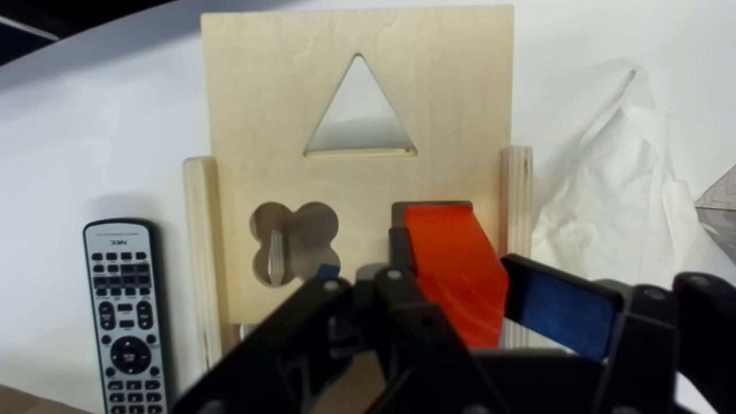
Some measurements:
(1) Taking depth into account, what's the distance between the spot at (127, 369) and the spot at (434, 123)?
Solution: ~30 cm
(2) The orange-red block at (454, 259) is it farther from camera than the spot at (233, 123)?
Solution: No
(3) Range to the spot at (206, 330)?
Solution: ~17 cm
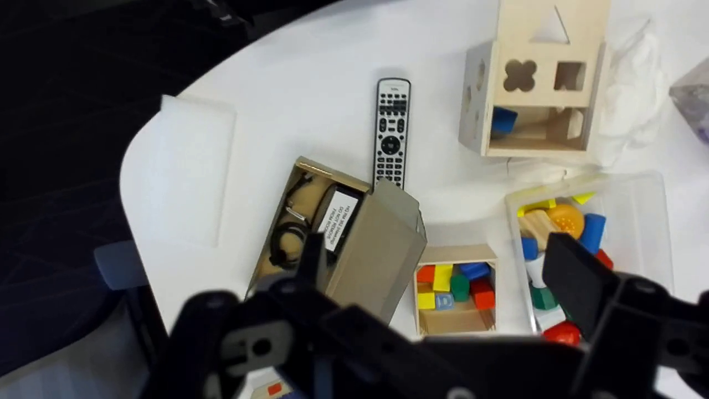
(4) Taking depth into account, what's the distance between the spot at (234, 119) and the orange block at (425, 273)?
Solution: ~39 cm
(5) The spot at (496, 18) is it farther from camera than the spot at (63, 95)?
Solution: No
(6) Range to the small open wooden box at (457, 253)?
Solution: ~66 cm
